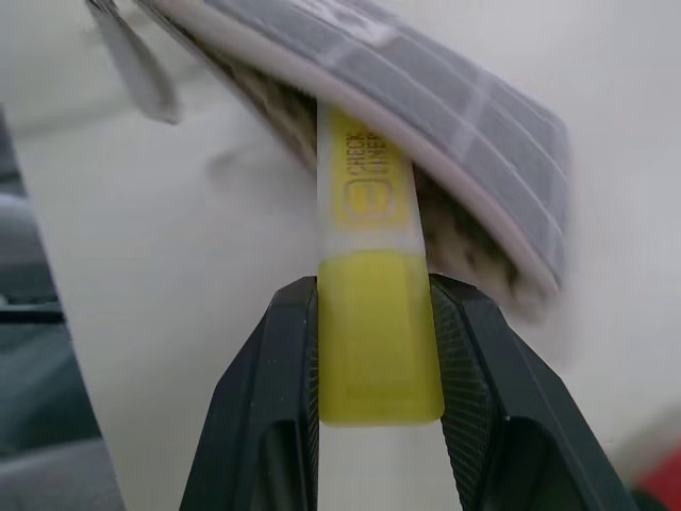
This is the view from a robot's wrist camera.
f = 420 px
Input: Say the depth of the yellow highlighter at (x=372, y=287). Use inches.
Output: Roughly 3.4 in.
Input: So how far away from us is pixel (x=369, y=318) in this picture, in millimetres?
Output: Its depth is about 83 mm.
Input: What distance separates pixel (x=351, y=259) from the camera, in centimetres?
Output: Its depth is about 9.1 cm.
